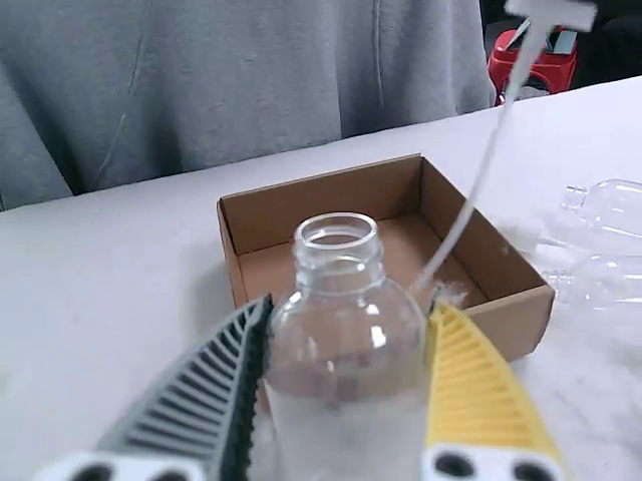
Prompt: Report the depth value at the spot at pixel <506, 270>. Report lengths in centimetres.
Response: The spot at pixel <506, 270> sits about 26.0 centimetres away.

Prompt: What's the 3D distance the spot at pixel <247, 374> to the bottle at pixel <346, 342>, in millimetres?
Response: roughly 24 millimetres

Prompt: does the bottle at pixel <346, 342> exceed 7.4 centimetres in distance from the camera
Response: yes

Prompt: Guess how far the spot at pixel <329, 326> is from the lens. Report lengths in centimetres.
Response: About 10.7 centimetres.

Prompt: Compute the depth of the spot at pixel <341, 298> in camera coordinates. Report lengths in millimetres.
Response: About 108 millimetres from the camera.

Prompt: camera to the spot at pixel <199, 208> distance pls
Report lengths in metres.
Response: It's roughly 0.409 metres from the lens.

